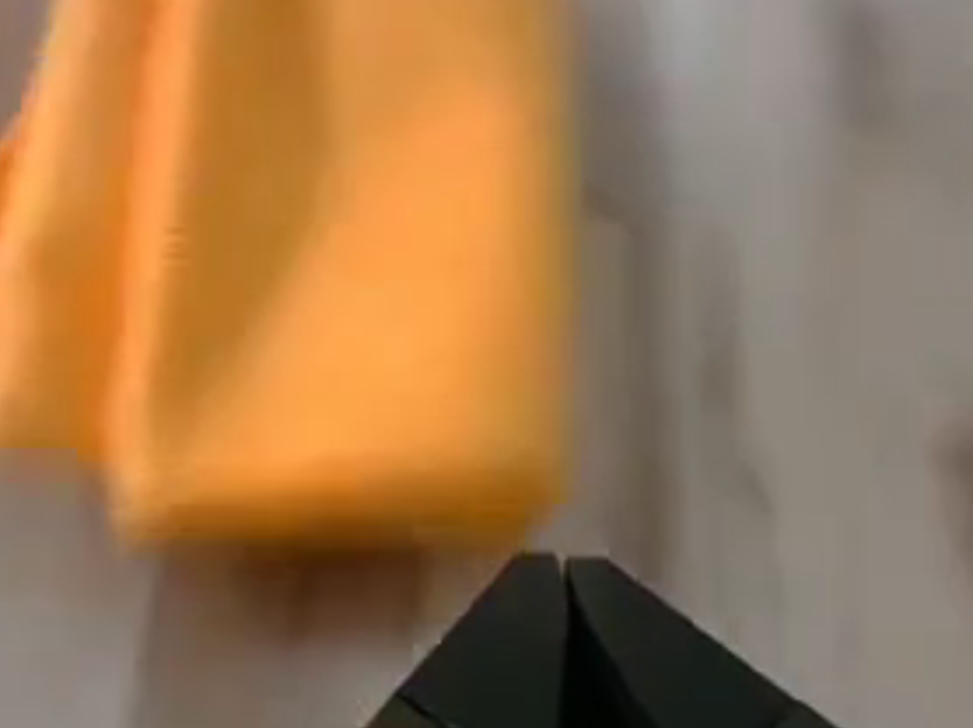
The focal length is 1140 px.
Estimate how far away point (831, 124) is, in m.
0.261
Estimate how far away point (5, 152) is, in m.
0.211
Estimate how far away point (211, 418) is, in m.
0.169
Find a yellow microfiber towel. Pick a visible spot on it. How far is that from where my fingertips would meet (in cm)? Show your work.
Where the fingertips would meet: pixel (582, 614), depth ≈ 11.0 cm
Yellow microfiber towel: pixel (246, 299), depth ≈ 18.0 cm
Ahead = object depth − fingertip depth = 18.0 − 11.0 = 7.0 cm
Right of the fingertips ≈ -4.7 cm
Down from the fingertips ≈ -3.8 cm
Straight-line distance = √(ahead² + right² + down²) = √(7.0² + (-4.7)² + (-3.8)²) = 9.2 cm
